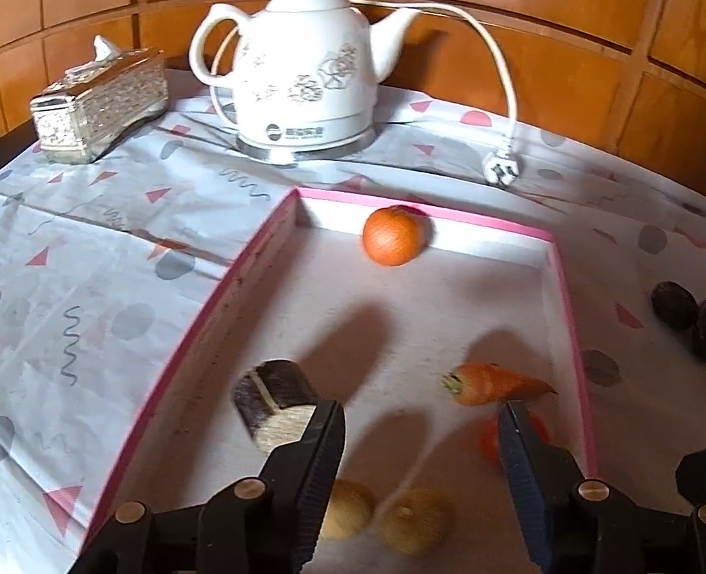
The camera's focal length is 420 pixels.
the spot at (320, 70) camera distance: 13 inches
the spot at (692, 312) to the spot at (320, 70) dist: 14 inches
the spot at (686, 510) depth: 5 inches
